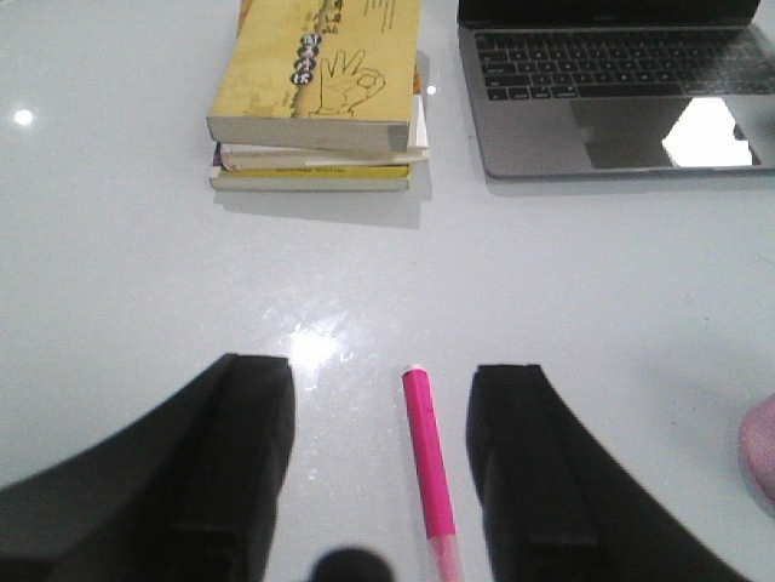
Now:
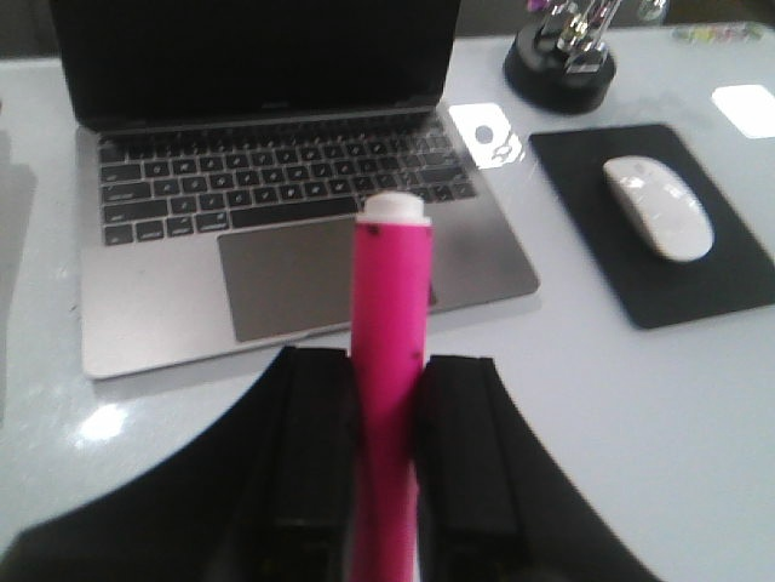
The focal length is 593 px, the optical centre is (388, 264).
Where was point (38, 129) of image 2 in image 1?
[428, 29]
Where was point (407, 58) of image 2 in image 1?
out of view
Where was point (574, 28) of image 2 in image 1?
out of view
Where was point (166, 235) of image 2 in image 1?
[531, 97]
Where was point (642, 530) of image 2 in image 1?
out of view
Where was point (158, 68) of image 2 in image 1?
out of view
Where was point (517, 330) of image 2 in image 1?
out of view
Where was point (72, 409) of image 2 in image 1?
[476, 195]
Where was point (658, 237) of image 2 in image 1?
out of view
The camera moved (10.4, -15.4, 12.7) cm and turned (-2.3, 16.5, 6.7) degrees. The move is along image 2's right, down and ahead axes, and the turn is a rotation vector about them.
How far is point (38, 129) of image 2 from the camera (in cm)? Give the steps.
In image 1: (428, 29)
Lens distortion: small
Without the rotation = (428, 29) rotated by (2.3, -16.5, -6.7) degrees = (224, 1)
Shift in x = 224 - 38 = 186 px
Pixels from centre = 224 - 388 = -164 px
Depth = (focal length * move right - pixels from centre * move ahead) / shift = (593 * 10.4 - (-164) * 12.7) / 186 = (6167.2 - (-2082.8)) / 186 = 8250 / 186 = 44.4 cm
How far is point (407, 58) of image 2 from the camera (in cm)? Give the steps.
In image 1: out of view, so can't triangulate
Estimated depth ~ 50.8 cm
